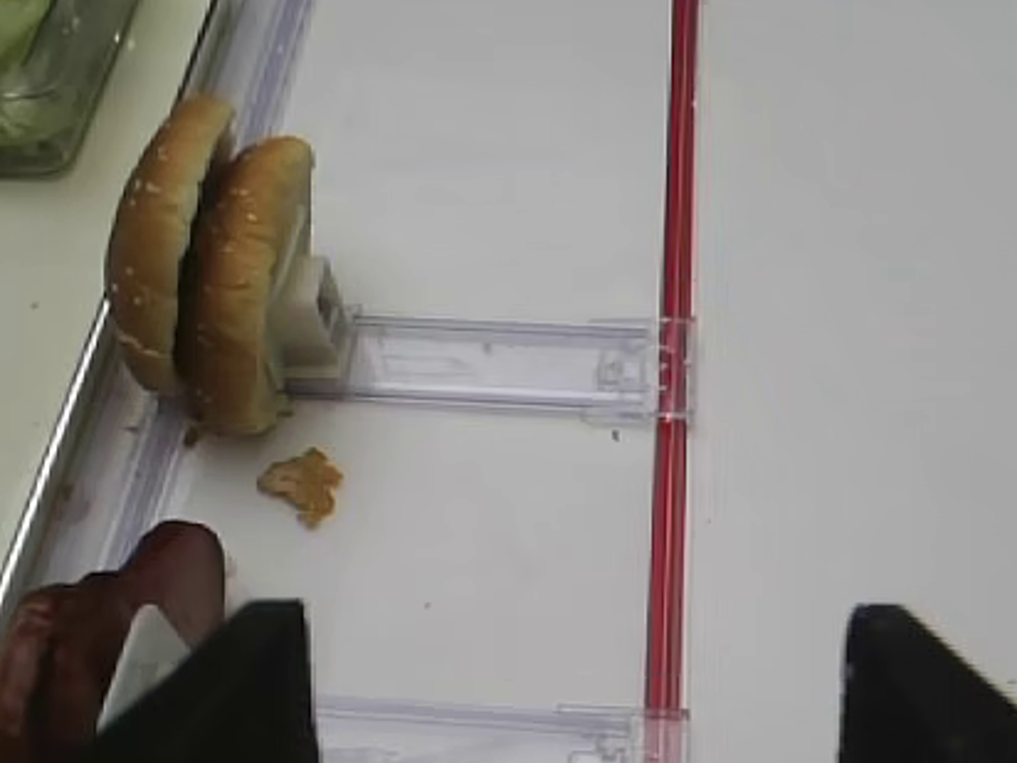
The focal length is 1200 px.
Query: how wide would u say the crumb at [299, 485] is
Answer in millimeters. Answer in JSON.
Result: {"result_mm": 24}
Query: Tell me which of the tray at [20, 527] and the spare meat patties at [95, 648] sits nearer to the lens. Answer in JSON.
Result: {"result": "spare meat patties"}
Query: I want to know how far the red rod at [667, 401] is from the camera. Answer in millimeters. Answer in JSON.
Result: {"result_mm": 396}
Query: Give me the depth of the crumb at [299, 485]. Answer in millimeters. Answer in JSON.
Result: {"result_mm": 376}
